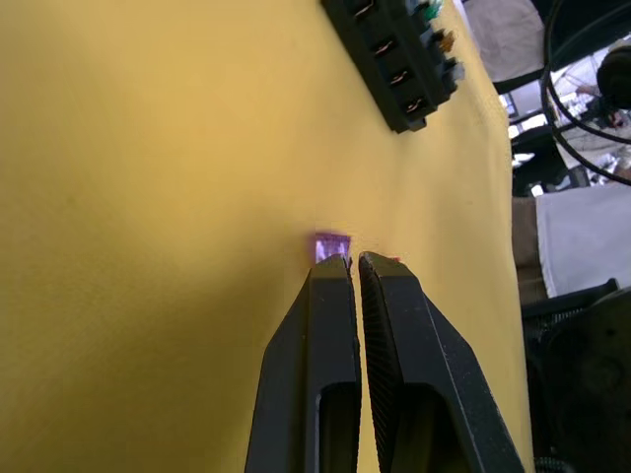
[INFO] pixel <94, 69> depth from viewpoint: 8.0 centimetres
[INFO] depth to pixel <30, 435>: 5.6 centimetres
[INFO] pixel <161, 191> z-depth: 8.5 centimetres
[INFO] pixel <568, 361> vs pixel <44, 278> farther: pixel <568, 361>
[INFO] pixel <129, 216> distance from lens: 7.8 centimetres
